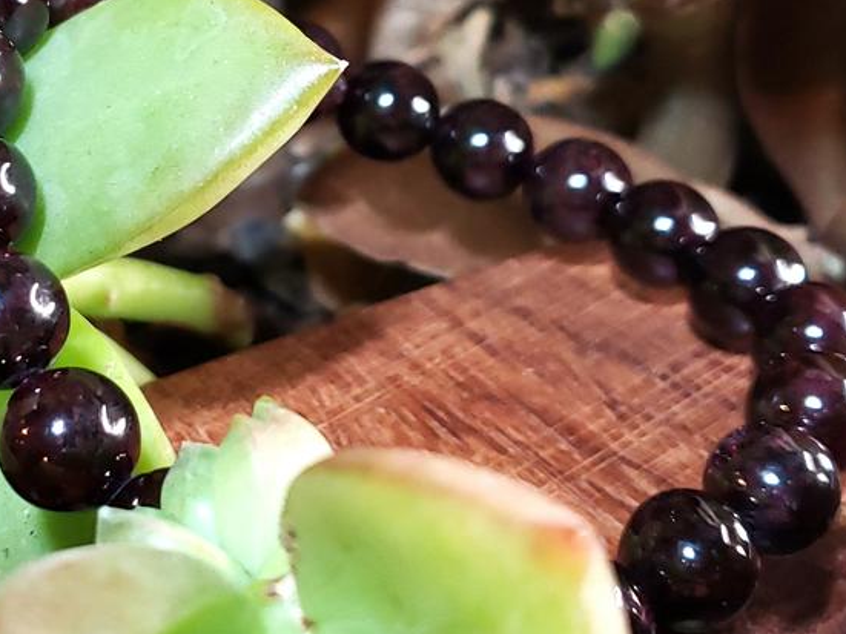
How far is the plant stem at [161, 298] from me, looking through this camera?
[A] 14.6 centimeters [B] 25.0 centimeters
A
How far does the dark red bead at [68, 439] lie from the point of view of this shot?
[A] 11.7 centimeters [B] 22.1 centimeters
A
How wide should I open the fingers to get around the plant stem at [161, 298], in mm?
4 millimeters
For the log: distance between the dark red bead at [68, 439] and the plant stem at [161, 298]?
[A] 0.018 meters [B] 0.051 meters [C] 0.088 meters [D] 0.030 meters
D
